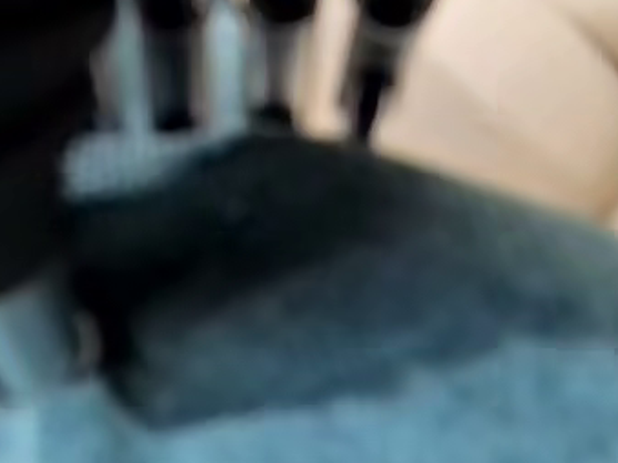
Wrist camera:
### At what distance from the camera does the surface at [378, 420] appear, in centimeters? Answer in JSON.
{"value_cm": 9.1}

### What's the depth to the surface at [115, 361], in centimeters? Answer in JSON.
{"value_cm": 8.9}

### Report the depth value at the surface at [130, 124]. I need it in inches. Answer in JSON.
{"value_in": 5.2}

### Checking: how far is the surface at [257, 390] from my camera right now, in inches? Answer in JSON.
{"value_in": 3.5}

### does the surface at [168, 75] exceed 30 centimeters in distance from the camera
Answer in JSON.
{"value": false}

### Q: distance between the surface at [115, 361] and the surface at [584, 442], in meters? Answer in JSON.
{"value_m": 0.074}

